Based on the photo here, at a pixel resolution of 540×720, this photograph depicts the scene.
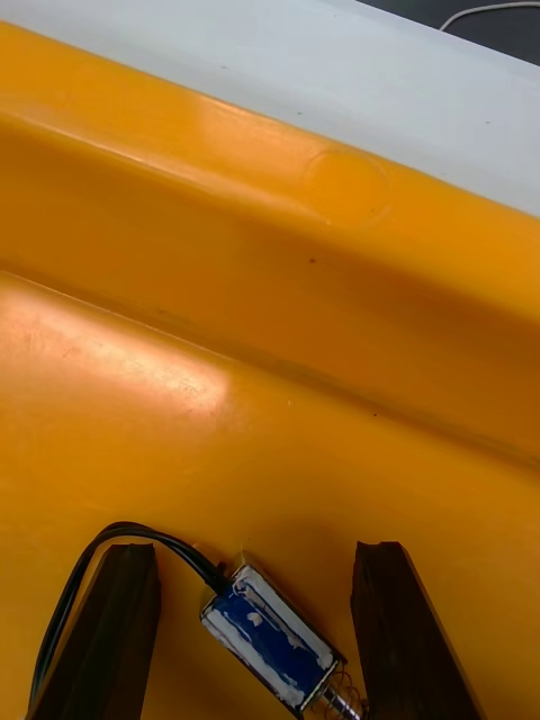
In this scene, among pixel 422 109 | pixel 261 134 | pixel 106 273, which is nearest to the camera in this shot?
pixel 261 134

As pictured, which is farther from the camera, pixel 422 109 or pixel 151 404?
pixel 422 109

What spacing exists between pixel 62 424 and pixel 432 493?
0.321 feet

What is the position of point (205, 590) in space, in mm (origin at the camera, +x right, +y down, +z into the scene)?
(-13, 58, 106)

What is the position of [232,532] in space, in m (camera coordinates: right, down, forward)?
(-0.007, 0.046, 0.109)

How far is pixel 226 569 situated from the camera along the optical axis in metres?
0.107

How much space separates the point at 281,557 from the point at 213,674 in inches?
1.18

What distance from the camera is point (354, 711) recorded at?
0.099 meters

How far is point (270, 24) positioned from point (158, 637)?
0.622 feet

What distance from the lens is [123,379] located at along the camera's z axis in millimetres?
117

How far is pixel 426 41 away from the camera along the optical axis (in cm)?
15.6

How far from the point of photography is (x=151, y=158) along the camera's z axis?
0.059 metres

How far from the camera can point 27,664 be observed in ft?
0.327

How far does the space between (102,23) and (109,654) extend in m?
0.179

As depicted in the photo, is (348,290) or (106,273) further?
(106,273)

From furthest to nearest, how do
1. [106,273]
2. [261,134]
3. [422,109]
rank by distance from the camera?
[422,109]
[106,273]
[261,134]

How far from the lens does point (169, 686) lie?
10.0cm

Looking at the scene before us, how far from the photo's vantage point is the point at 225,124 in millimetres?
60

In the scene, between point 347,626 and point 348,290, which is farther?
point 347,626

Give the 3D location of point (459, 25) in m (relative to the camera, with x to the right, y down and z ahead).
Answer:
(0.073, -0.118, 0.160)

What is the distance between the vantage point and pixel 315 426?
4.62 inches

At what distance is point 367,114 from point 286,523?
0.427 feet

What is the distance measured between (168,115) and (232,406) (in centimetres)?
7.4
